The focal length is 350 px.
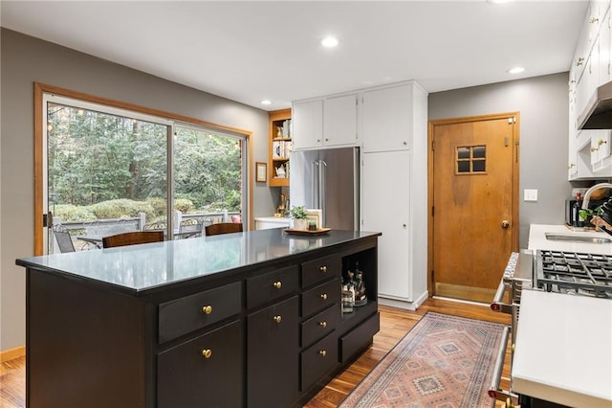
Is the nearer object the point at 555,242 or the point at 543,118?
the point at 555,242

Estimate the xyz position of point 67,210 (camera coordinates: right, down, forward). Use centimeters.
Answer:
(-203, 5, 296)

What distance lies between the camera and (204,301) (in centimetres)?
130

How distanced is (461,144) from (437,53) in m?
1.32

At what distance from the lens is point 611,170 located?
1916 millimetres

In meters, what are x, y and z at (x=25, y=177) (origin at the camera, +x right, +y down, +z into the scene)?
(-2.12, -0.20, 2.64)

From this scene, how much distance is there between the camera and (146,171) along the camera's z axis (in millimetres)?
3578

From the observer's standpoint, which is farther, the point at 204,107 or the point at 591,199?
the point at 204,107

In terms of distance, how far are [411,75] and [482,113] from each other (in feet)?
3.17

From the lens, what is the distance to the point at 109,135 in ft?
10.7

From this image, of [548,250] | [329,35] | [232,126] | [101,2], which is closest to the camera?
[548,250]

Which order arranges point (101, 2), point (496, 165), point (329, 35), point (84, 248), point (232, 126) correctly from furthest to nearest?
point (232, 126) → point (496, 165) → point (84, 248) → point (329, 35) → point (101, 2)

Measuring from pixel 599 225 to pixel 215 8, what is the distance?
2888 mm

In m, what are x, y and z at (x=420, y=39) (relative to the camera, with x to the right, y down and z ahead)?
(0.88, -1.26, 2.69)

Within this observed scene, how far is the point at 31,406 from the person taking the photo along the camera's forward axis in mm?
1506

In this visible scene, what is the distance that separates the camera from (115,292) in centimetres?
116

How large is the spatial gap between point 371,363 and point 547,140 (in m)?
2.82

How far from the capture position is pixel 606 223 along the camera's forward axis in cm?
201

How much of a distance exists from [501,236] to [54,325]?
386 centimetres

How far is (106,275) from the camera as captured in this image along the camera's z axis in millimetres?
1230

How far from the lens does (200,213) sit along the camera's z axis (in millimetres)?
4152

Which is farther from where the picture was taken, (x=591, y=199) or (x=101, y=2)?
(x=591, y=199)

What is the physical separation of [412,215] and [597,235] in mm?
1524
